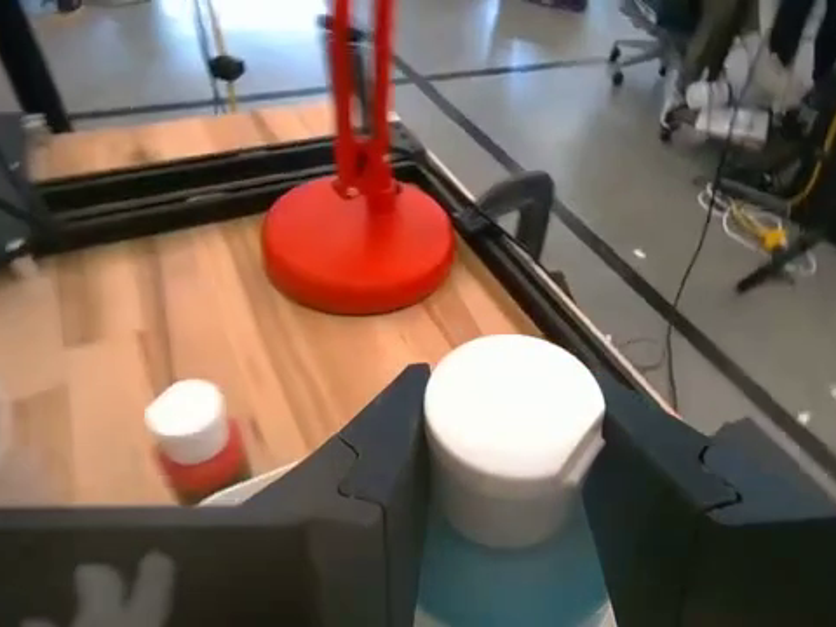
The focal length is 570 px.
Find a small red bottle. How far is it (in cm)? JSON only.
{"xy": [199, 443], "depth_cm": 21.7}
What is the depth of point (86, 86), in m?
2.448
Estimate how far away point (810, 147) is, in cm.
206.3
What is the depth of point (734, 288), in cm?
185.1
